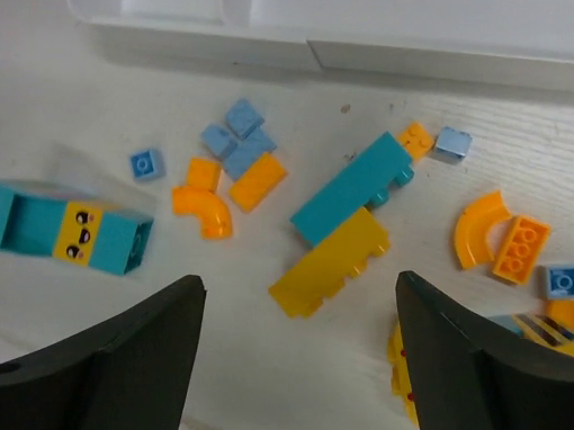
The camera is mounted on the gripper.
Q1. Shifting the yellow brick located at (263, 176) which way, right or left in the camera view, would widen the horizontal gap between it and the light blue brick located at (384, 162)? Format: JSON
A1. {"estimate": "left"}

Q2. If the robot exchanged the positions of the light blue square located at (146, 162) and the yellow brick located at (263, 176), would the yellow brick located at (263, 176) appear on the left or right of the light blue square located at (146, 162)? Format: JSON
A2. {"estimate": "left"}

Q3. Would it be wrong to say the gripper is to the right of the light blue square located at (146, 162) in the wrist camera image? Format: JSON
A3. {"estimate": "no"}

